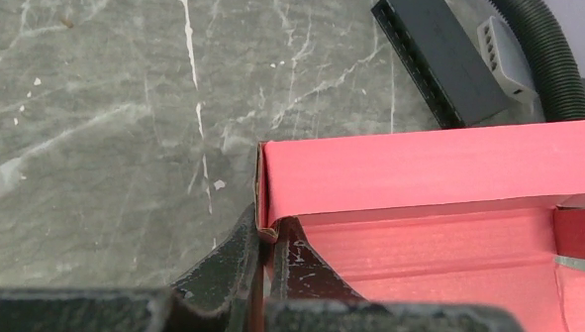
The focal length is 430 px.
From where the camera sits, does the spot at <454, 262> lie nearer than the spot at <297, 39>? Format: JSON
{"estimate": true}
Roughly how far is the spot at <323, 32> from the spot at <365, 77> in the actual scene (cm)? Round it. Format: JSON
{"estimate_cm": 6}
is the camera less than 46 cm away from the spot at <129, 265>
Format: JSON
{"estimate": true}
Give the depth of the spot at <581, 331> relative to the camera. I need it in cm. Round it. Format: JSON
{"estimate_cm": 18}
Which is closer to where the photo was taken from, the spot at <365, 77> or the spot at <543, 166>? Format: JSON
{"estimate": "spot at <543, 166>"}
i need the depth for the spot at <323, 32>
I need it in cm. Round it. Format: JSON
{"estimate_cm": 40}
Length of the straight line joining the spot at <129, 265> and the spot at <297, 39> (cm)? Round it. Format: JSON
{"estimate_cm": 24}
The spot at <454, 262> to the spot at <581, 331>, how far (cm)? Round it. Format: JSON
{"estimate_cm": 6}
